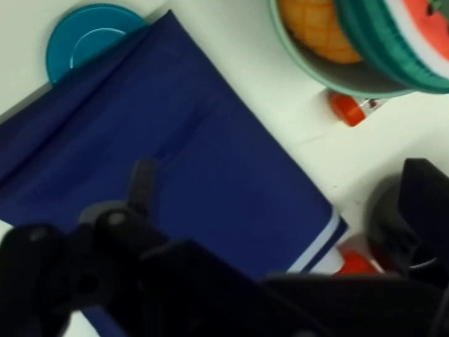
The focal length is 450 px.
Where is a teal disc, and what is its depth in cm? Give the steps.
Pixel: (88, 39)
Endpoints: (45, 58), (125, 7)
Span in the image = sqrt((125 - 45)^2 + (58 - 7)^2) = 95 px
Real span ≈ 8.0 cm
Depth = focal length * real span / span in the image = 450 * 8.0 / 95 = 37.9 cm
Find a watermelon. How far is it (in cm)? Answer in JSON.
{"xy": [403, 17], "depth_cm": 27.7}
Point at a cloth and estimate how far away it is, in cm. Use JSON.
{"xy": [188, 139], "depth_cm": 39.4}
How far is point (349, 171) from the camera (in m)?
0.434
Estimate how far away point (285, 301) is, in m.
0.079
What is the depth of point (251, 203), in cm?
41.1
